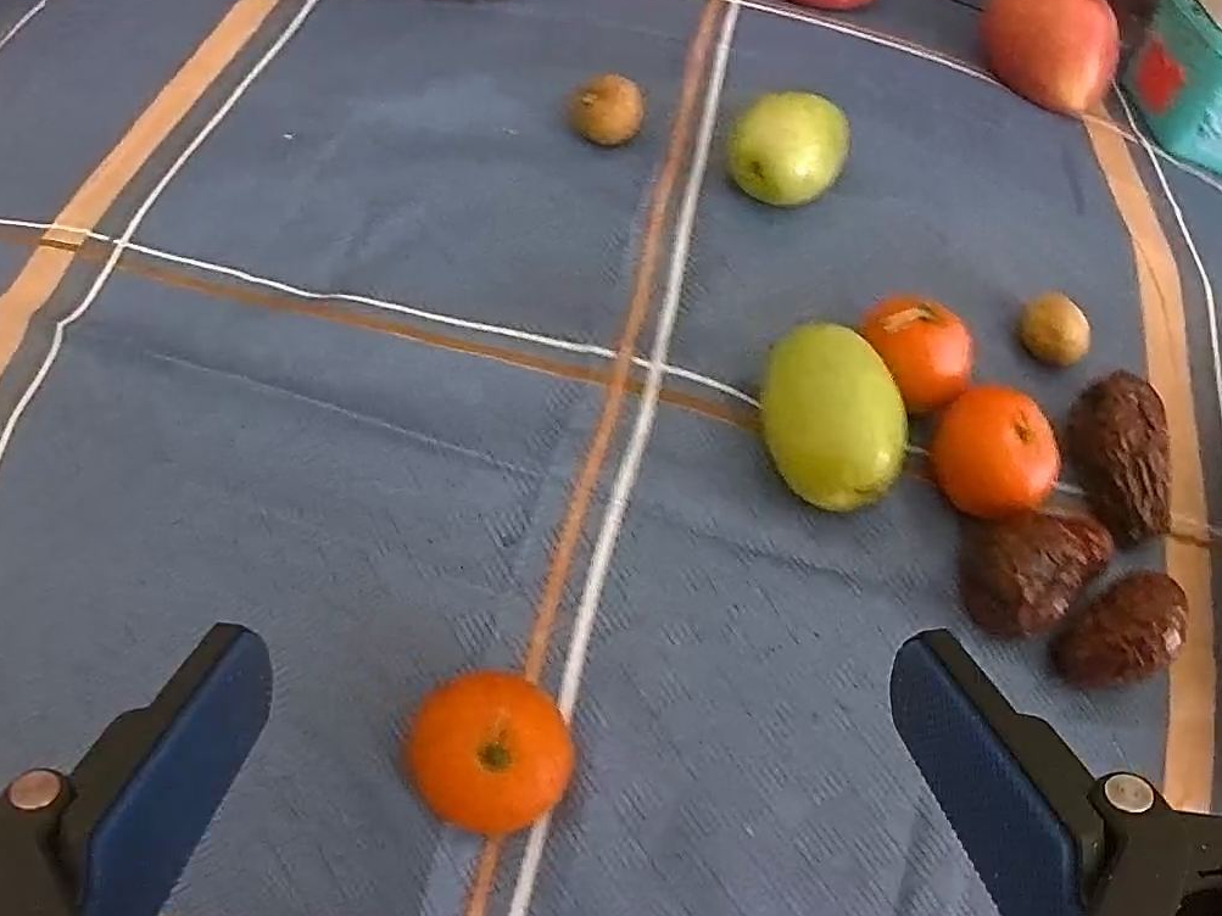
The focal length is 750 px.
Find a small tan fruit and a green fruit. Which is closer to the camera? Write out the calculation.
Small tan fruit: pixel (1052, 330), depth ≈ 21.7 cm
Green fruit: pixel (829, 407), depth ≈ 18.4 cm
Comparison: 18.4 < 21.7
Answer: green fruit
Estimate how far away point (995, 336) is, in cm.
23.1
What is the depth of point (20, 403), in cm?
20.7
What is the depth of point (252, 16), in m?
0.314
